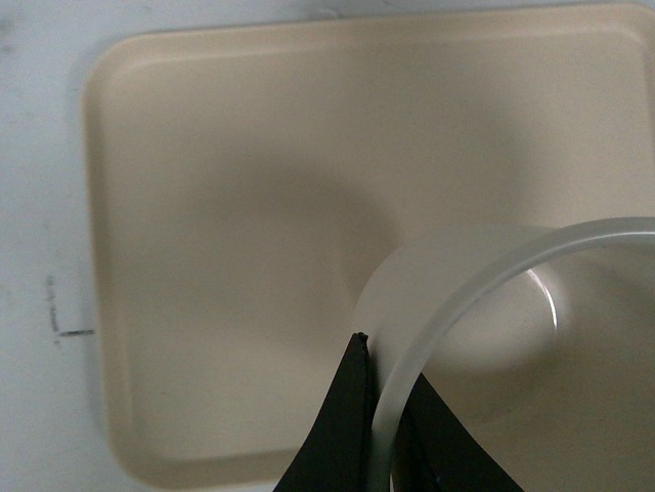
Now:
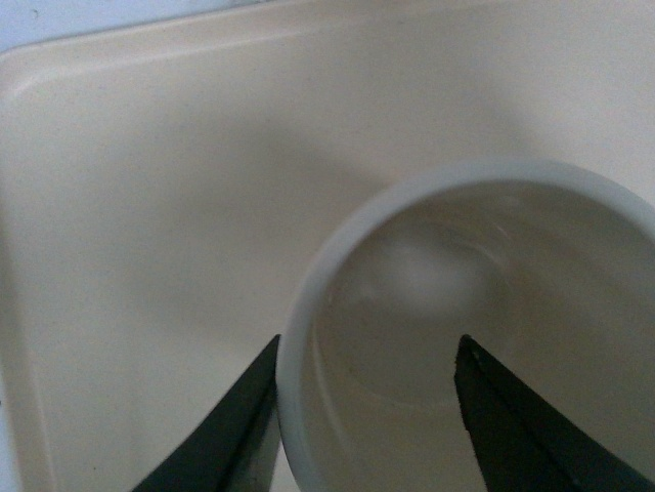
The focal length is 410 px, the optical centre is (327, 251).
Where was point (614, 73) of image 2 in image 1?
[613, 106]
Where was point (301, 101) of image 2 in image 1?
[367, 104]
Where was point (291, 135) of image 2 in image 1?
[357, 130]
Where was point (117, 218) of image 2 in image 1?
[207, 184]
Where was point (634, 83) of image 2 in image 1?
[627, 116]
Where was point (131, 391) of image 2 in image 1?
[205, 328]
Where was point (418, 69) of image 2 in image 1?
[461, 88]
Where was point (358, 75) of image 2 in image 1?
[414, 88]
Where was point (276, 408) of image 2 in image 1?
on the gripper
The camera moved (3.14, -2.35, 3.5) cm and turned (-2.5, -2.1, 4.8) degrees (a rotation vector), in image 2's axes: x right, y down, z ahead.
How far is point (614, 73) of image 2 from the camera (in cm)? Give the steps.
In image 1: (613, 106)
Lens distortion: small
Corrected for the turn = (613, 106) rotated by (2.5, 2.1, -4.8) degrees = (627, 56)
Disparity in y = 56 − 73 = -17 px
Pixels from centre = 56 − 251 = -195 px
Depth = (focal length × move down − pixels from centre × move ahead) / disparity = (410 × (-2.35) − (-195) × 3.5) / (-17) = (-963.5 − (-682.5)) / (-17) = -281 / (-17) = 16.5 cm
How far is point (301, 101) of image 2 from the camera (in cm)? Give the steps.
In image 1: (367, 104)
Lens distortion: small
Corrected for the turn = (367, 104) rotated by (2.5, 2.1, -4.8) degrees = (370, 79)
Disparity in x = 370 − 301 = 69 px
Pixels from centre = 370 − 327 = 43 px
Depth = (focal length × move right − pixels from centre × move ahead) / disparity = (410 × 3.14 − 43 × 3.5) / 69 = (1287.4 − 150.5) / 69 = 1136.9 / 69 = 16.5 cm
